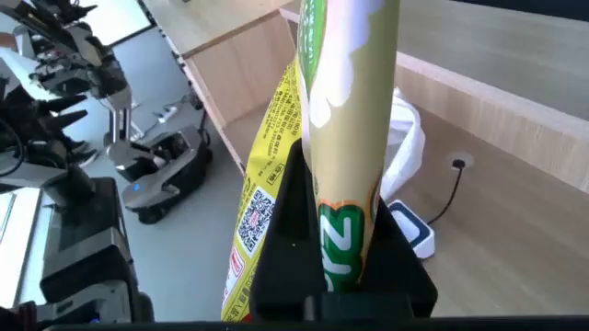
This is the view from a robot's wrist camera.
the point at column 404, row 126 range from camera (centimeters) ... 65.4
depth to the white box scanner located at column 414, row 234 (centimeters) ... 53.8
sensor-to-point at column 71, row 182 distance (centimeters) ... 71.0
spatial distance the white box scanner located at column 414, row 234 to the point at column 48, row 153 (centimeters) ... 77.0
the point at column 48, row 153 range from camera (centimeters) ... 64.5
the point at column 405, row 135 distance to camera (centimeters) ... 67.1
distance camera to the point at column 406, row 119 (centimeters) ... 63.4
